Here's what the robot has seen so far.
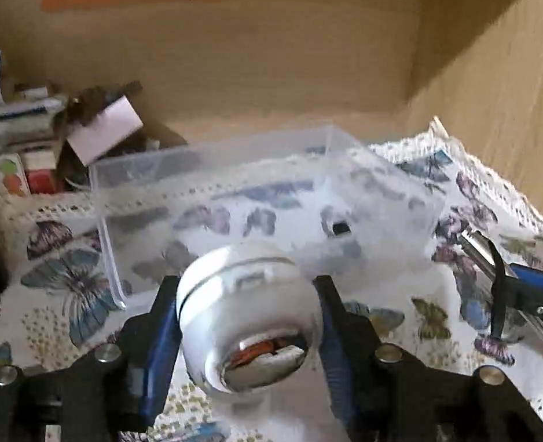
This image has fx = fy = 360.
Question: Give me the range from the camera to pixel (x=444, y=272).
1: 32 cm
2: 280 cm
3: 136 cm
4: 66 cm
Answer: 1

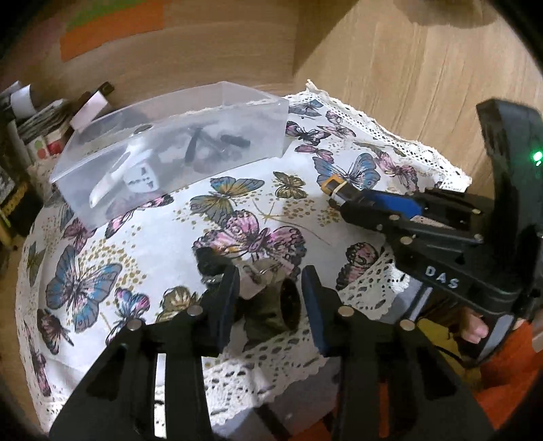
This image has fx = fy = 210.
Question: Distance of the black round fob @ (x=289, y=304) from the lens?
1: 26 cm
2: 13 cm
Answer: 2

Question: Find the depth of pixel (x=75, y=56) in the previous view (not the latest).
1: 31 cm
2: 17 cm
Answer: 1

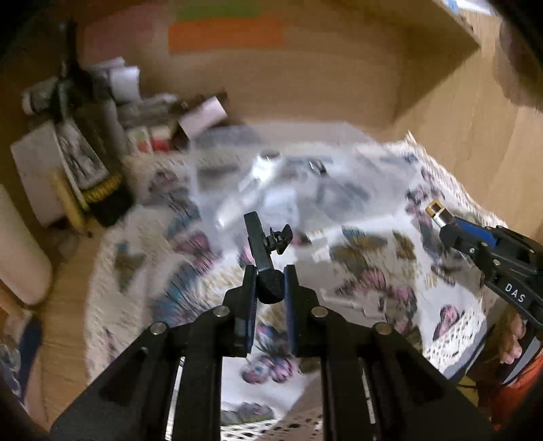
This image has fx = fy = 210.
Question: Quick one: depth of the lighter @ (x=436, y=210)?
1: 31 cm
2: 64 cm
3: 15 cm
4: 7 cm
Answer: 3

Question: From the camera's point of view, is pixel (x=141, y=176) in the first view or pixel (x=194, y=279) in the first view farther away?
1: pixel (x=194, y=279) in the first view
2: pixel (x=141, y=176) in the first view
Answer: 2

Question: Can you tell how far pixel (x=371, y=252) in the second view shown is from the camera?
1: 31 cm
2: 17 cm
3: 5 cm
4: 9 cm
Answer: 2

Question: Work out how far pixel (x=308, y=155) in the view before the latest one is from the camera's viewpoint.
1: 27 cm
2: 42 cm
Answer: 1

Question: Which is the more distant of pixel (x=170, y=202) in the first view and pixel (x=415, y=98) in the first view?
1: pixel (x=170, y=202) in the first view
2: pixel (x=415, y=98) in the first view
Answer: 2

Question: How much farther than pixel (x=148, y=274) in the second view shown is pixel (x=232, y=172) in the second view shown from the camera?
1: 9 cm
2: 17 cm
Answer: 1

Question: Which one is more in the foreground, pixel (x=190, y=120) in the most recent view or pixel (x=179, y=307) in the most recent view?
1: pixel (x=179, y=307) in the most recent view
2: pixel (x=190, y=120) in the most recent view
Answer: 1

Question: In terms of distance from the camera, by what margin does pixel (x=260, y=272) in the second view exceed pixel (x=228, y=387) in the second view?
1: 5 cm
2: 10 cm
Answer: 1

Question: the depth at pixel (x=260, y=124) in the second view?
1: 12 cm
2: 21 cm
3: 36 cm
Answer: 2

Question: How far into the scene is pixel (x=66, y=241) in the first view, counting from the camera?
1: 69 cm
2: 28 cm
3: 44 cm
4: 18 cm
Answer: 2

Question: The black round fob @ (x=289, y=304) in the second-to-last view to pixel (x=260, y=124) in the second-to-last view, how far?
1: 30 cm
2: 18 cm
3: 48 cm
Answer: 2

